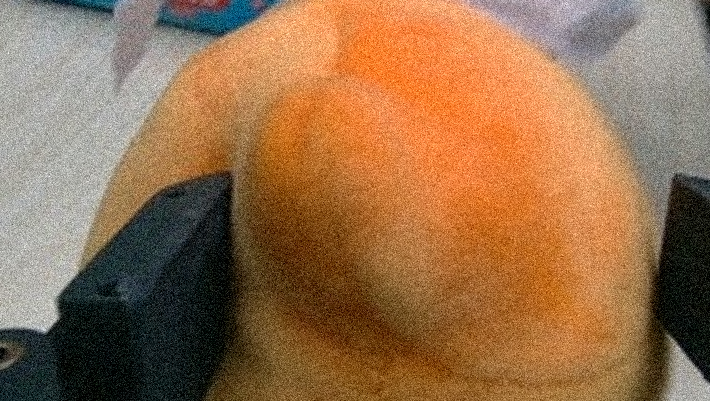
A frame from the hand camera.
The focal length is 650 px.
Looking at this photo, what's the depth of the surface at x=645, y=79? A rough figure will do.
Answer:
327 mm.
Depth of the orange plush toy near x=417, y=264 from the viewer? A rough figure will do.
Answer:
74 mm.
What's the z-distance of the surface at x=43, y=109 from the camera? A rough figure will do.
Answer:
281 mm.
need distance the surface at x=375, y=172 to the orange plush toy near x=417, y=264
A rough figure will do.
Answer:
12 mm.
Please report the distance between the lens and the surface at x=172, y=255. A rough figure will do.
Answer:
71 mm.
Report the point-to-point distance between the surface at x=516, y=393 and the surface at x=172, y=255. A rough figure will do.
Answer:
42 mm.
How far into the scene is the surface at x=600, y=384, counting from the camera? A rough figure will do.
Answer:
78 mm.
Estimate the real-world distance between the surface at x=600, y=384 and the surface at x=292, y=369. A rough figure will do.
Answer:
37 mm.
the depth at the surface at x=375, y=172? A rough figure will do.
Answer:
75 mm.
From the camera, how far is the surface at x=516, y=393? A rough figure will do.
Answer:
75 mm.
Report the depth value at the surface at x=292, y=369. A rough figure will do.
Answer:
79 mm.
